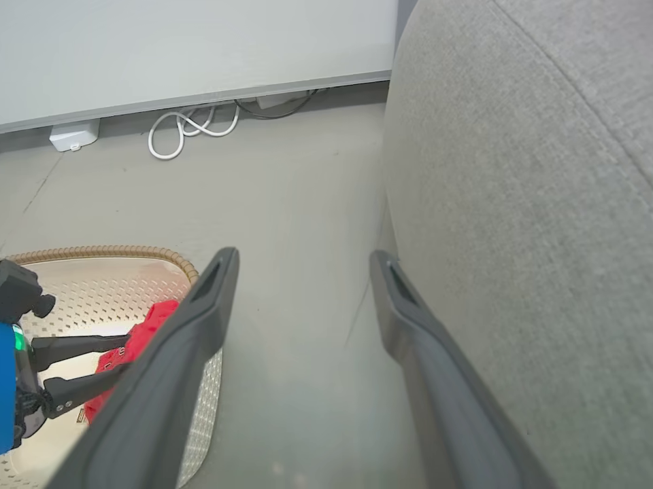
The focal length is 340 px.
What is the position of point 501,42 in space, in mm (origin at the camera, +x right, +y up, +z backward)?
(93, 108, -177)

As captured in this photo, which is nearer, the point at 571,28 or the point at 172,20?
the point at 571,28

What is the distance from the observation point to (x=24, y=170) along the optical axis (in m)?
0.658

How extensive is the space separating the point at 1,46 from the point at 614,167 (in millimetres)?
841

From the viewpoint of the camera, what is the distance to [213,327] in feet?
0.267

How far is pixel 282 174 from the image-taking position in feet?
1.973

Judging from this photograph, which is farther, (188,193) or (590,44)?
(188,193)

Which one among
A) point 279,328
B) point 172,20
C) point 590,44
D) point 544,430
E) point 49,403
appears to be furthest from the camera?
point 172,20

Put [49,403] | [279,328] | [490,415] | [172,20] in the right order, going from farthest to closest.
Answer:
[172,20] → [279,328] → [49,403] → [490,415]

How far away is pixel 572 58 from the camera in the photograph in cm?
14.3

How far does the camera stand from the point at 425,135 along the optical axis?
24.0 cm

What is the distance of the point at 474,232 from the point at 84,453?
0.170 metres

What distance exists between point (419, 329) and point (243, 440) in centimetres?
36.9

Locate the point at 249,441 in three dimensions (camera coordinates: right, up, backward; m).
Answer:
(-0.085, -0.220, -0.363)

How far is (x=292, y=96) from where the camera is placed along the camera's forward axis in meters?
0.704

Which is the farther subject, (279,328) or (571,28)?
(279,328)

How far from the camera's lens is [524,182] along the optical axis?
0.470ft

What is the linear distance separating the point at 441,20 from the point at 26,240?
0.706 metres

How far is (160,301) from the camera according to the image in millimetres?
390

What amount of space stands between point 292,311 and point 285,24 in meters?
0.474

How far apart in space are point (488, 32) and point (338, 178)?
406mm

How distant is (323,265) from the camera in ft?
1.600

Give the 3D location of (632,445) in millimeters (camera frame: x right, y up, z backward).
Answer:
(85, -56, -91)
